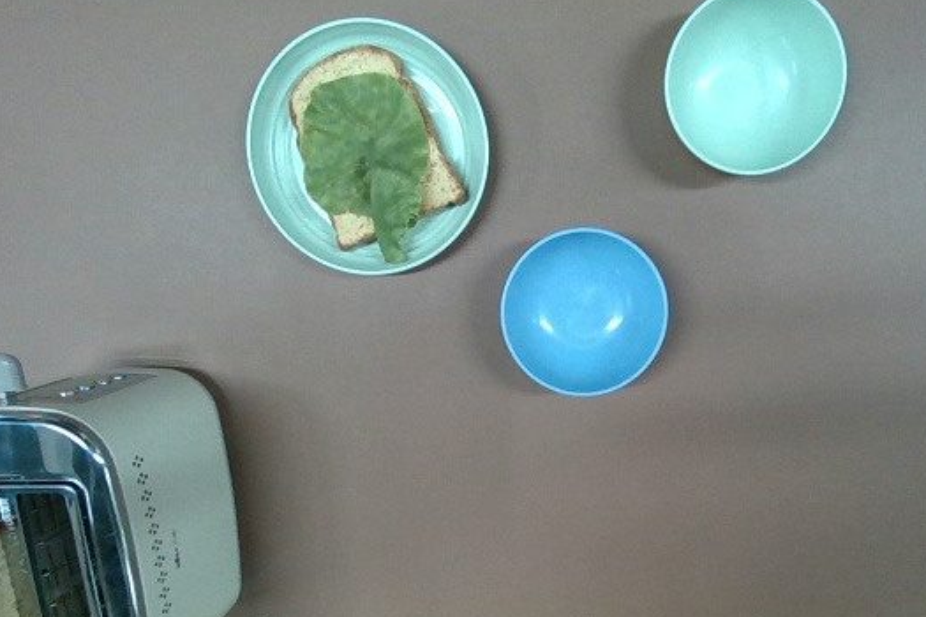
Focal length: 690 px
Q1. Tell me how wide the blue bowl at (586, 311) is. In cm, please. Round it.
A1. 13 cm

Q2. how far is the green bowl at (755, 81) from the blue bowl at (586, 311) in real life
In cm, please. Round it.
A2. 23 cm

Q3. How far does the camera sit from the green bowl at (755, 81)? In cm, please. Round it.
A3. 55 cm

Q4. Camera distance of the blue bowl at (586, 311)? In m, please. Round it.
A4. 0.59 m

